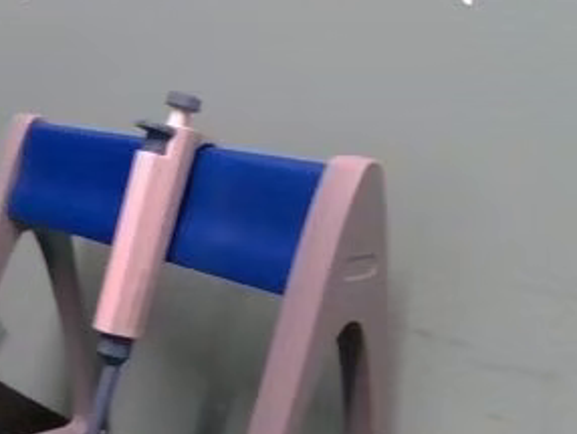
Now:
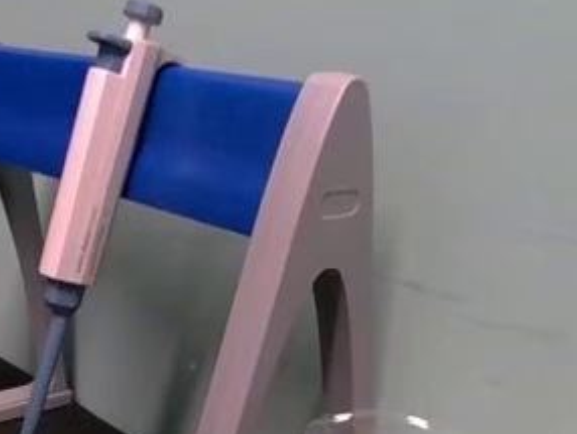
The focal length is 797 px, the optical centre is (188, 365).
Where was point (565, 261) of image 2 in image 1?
[556, 311]
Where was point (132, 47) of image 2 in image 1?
[175, 133]
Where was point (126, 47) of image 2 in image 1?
[169, 133]
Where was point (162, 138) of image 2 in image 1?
[201, 209]
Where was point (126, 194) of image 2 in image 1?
[169, 258]
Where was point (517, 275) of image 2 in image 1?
[515, 323]
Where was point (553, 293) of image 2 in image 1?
[547, 339]
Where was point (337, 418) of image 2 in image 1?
out of view
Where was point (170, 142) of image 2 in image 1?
[208, 213]
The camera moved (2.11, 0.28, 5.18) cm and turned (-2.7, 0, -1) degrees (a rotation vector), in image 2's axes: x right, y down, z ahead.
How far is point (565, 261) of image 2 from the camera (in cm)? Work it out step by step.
Same point in image 1: (556, 311)
Lens distortion: small
With the camera's turn undone = (556, 311) rotated by (2.7, 0, 1) degrees = (559, 280)
Disparity in y = 280 - 261 = 19 px
Pixels from centre = 280 - 365 = -85 px
Depth = (focal length · move down - pixels from centre · move ahead) / disparity = (797 · 0.28 - (-85) · 5.18) / 19 = (223.16 - (-440.3)) / 19 = 663.46 / 19 = 34.9 cm
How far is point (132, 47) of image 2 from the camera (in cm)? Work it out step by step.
Same point in image 1: (175, 133)
Lens distortion: small
With the camera's turn undone = (175, 133) rotated by (2.7, 0, 1) degrees = (179, 91)
Disparity in x = 179 - 132 = 47 px
Pixels from centre = 179 - 188 = -9 px
Depth = (focal length · move right - pixels from centre · move ahead) / disparity = (797 · 2.11 - (-9) · 5.18) / 47 = (1681.67 - (-46.62)) / 47 = 1728.29 / 47 = 36.8 cm
